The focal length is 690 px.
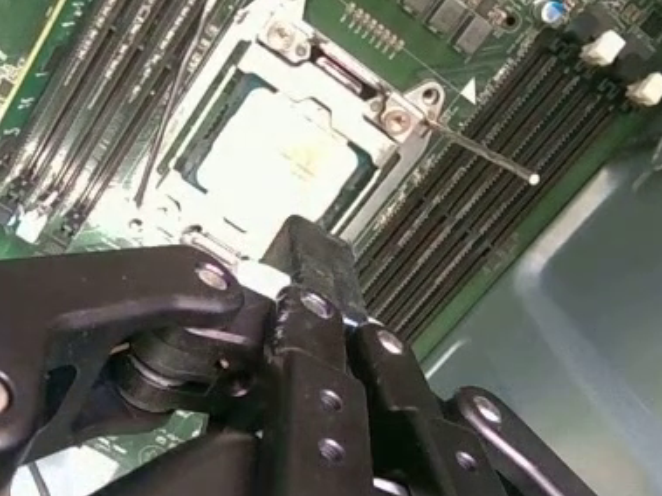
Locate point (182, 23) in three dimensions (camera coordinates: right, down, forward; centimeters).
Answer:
(-4.8, -7.1, 22.1)

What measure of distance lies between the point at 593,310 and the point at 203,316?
5.88 inches

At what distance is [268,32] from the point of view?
0.222 metres

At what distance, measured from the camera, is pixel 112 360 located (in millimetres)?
108

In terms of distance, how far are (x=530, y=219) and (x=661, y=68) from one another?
0.063 m

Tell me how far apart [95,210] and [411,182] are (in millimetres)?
112

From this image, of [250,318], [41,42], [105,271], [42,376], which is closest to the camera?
[42,376]

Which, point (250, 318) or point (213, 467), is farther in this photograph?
point (250, 318)

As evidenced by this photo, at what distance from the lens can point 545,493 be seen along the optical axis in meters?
0.111

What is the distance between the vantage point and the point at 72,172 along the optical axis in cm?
23.4

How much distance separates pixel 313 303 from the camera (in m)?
0.131

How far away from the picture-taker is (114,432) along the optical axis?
0.343ft

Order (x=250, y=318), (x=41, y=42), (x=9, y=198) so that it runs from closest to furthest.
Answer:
(x=250, y=318)
(x=41, y=42)
(x=9, y=198)

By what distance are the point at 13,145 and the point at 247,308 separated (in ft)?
0.474

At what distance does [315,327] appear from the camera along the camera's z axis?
0.121m

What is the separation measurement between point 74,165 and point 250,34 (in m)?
0.074

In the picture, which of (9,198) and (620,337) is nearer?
(620,337)

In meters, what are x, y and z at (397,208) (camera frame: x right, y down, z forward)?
(0.023, -0.014, 0.251)

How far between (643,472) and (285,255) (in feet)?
0.321

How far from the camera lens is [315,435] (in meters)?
0.086

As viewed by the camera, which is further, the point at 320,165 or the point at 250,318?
the point at 320,165

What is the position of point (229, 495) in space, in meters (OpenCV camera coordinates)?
(-0.012, 0.029, 0.078)

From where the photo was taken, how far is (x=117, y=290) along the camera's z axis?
9.8 centimetres
